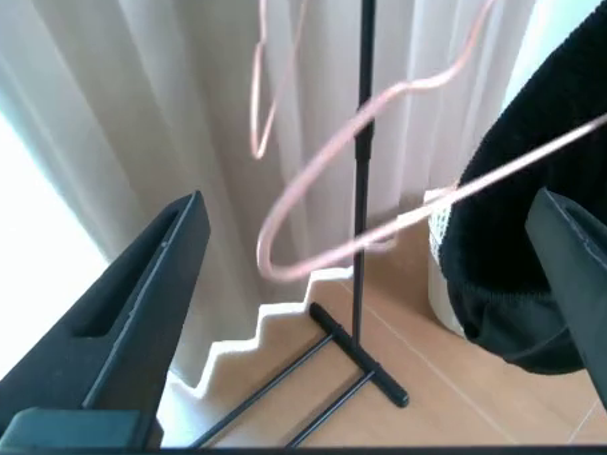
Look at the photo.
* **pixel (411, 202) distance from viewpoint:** 133.2 centimeters
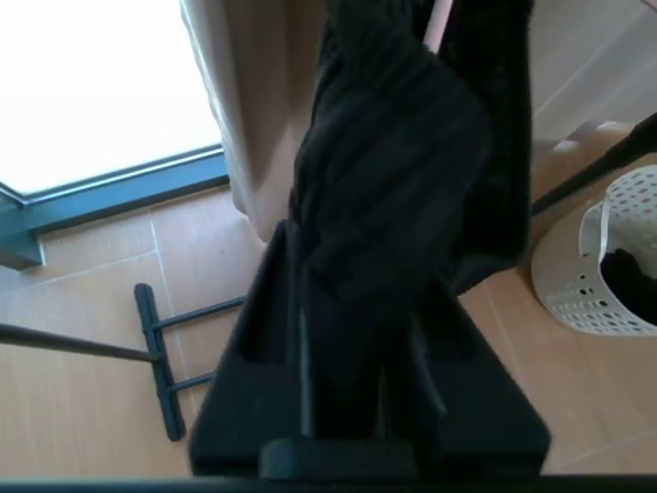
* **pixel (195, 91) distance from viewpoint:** 95.3 centimeters
